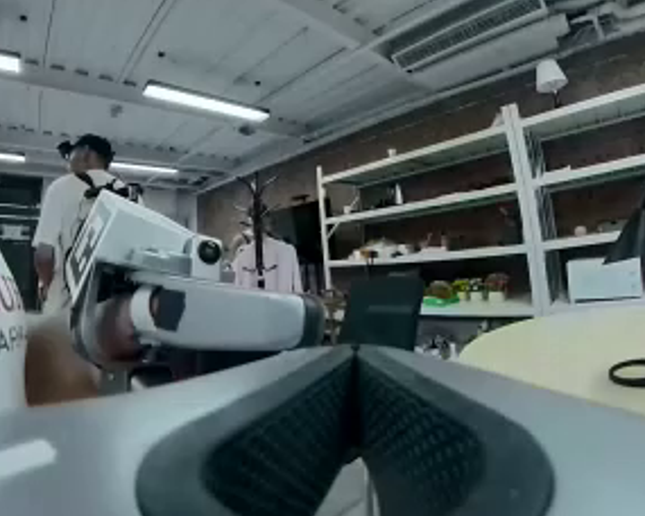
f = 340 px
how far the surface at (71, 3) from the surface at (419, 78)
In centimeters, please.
About 277.7 cm.
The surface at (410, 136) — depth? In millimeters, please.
About 3191 mm.
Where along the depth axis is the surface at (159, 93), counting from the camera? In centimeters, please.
About 241.2 cm.
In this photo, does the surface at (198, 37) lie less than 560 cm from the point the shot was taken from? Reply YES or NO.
YES.
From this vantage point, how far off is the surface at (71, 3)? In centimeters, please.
About 165.6 cm.
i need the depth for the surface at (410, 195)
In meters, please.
About 3.179 m.
